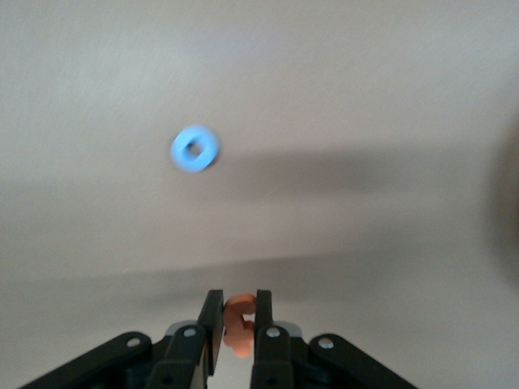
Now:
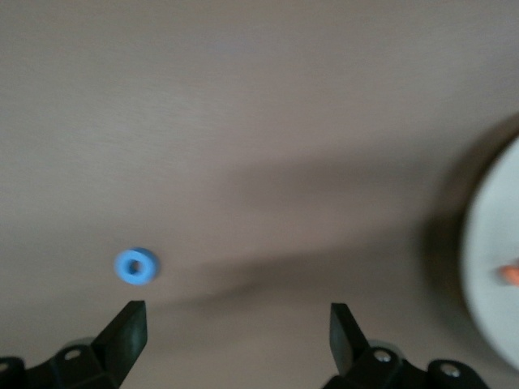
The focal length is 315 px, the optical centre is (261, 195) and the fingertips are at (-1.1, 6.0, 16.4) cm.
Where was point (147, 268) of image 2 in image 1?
[207, 150]
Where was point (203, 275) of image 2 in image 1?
[261, 164]
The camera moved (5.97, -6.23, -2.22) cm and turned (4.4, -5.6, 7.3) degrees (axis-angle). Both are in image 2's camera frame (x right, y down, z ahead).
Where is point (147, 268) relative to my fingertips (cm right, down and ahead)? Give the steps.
In image 1: (207, 150)
Lens distortion: small
Corrected for the turn = (207, 150) rotated by (-4.4, 5.6, -7.3) degrees = (235, 180)
Shift in x = 235 − 147 = 88 px
Pixels from centre = 235 − 261 = -26 px
Depth = (focal length × move right − pixels from centre × move ahead) ÷ shift = (315 × 5.97 − (-26) × (-2.22)) ÷ 88 = (1880.55 − 57.72) ÷ 88 = 1822.83 ÷ 88 = 20.7 cm
Right of the camera = (x − centre x) × depth ÷ focal length = (147 − 261) × 20.7 ÷ 315 = -7.5 cm
Down from the camera = (y − centre y) × depth ÷ focal length = (268 − 195) × 20.7 ÷ 315 = 4.8 cm
From the fingertips = (right, down, depth) − fingertips = (-7.5, 4.8, 20.7) − (-1.1, 6.0, 16.4) = (-6.4, -1.2, 4.3) cm
Would the fingertips close on that exact spot? no
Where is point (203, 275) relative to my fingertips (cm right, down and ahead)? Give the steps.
In image 1: (261, 164)
Lens distortion: small
Corrected for the turn = (261, 164) rotated by (-4.4, 5.6, -7.3) degrees = (289, 186)
Shift in y = 186 − 275 = -89 px
Pixels from centre = 186 − 195 = -9 px
Depth = (focal length × move down − pixels from centre × move ahead) ÷ shift = (315 × (-6.23) − (-9) × (-2.22)) ÷ (-89) = (-1962.45 − 19.98) ÷ (-89) = -1982.43 ÷ (-89) = 22.3 cm
Right of the camera = (x − centre x) × depth ÷ focal length = (203 − 261) × 22.3 ÷ 315 = -4.1 cm
Down from the camera = (y − centre y) × depth ÷ focal length = (275 − 195) × 22.3 ÷ 315 = 5.7 cm
From the fingertips = (right, down, depth) − fingertips = (-4.1, 5.7, 22.3) − (-1.1, 6.0, 16.4) = (-3.0, -0.3, 5.9) cm
Would the fingertips close on that exact spot? no
